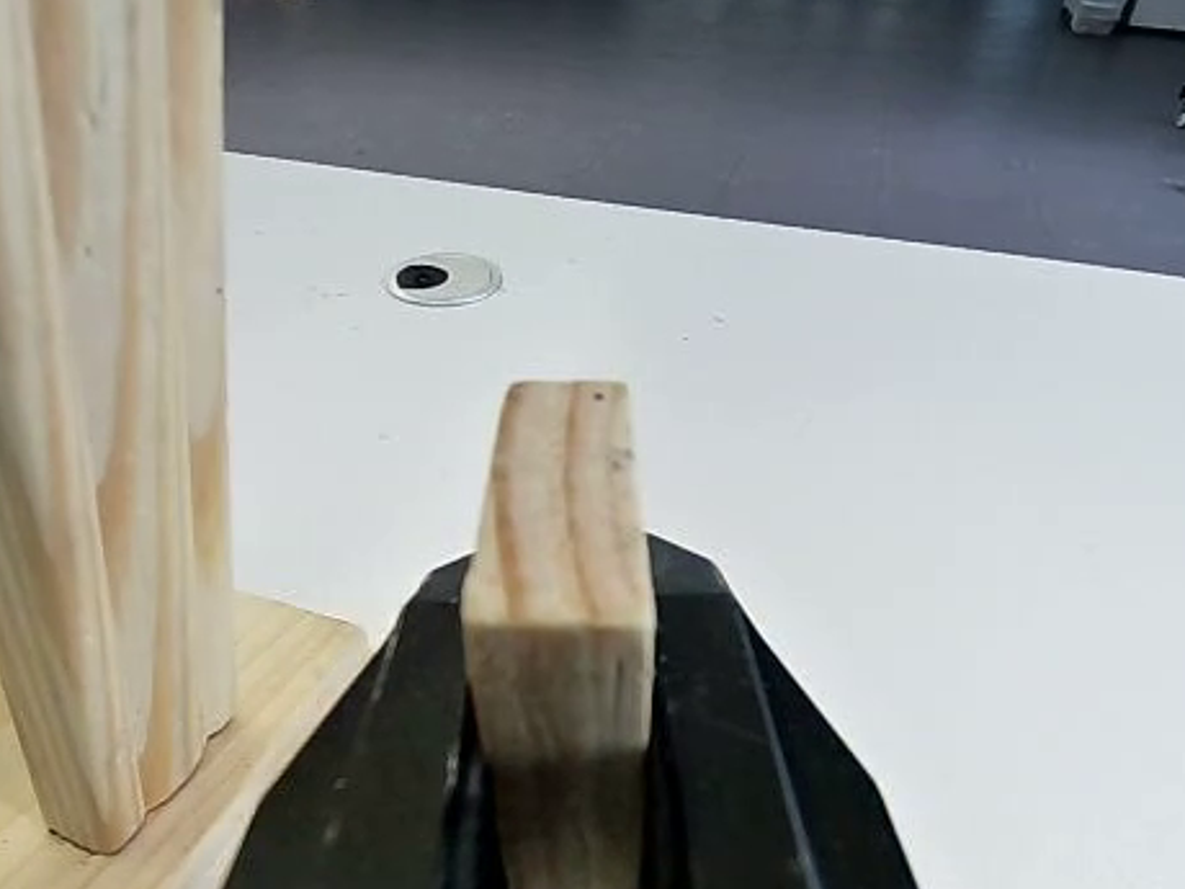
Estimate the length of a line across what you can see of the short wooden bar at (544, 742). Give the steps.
Actual span ≈ 1.3 cm
Opposite edges: (480, 742), (647, 742)
Span in pixels = 647 - 480 = 167 px
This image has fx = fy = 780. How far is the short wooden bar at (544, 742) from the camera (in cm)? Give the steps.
Depth = focal length * actual span / span in pixels = 780 * 1.3 / 167 = 6.1 cm
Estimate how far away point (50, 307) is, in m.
0.081
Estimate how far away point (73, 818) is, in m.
0.125
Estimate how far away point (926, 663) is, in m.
0.203
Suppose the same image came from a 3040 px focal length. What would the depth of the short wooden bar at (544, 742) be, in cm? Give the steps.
Depth = focal length * actual span / span in pixels = 3040 * 1.3 / 167 = 23.7 cm
